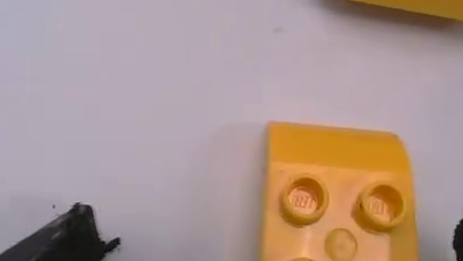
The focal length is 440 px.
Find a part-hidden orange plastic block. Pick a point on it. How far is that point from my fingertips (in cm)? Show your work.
Where the fingertips would meet: pixel (274, 232), depth ≈ 9.5 cm
Part-hidden orange plastic block: pixel (339, 260), depth ≈ 8.5 cm
Forward = object depth - fingertip depth = 8.5 - 9.5 = -1.0 cm
Right of the fingertips ≈ 1.2 cm
Down from the fingertips ≈ 0.2 cm
Distance = √(forward² + right² + down²) = √((-1.0)² + 1.2² + 0.2²) = 1.6 cm
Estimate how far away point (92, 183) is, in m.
0.11
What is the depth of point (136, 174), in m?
0.11
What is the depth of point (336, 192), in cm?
9.2
